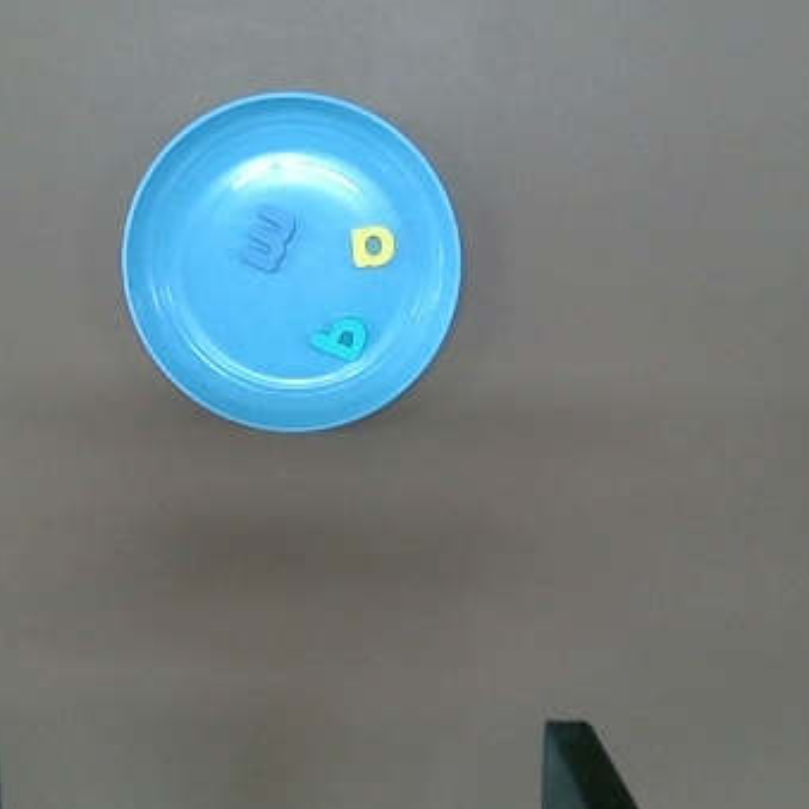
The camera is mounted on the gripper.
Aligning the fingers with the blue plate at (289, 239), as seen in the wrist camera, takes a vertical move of 4.7in up.
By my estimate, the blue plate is 21.8in from the camera.
